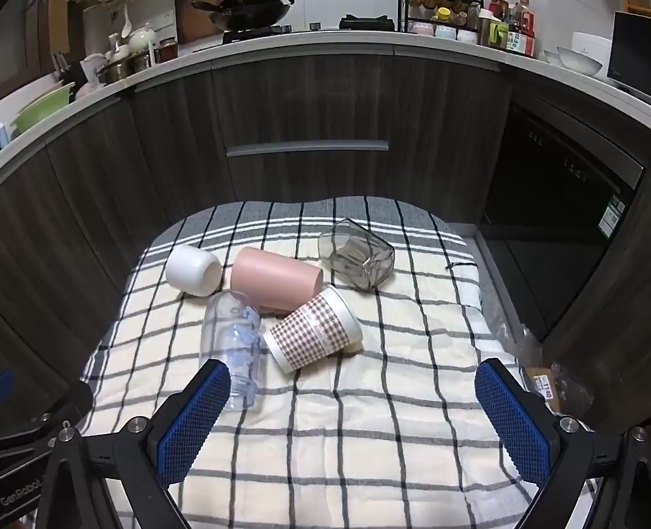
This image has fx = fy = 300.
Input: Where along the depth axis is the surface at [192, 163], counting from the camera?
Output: Around 103.7 centimeters
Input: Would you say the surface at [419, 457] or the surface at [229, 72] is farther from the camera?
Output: The surface at [229, 72]
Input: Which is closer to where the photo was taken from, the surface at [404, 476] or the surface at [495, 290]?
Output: The surface at [404, 476]
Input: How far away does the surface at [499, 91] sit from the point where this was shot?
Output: Around 73.7 centimeters
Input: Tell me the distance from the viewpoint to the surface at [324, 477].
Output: Around 22.9 centimeters
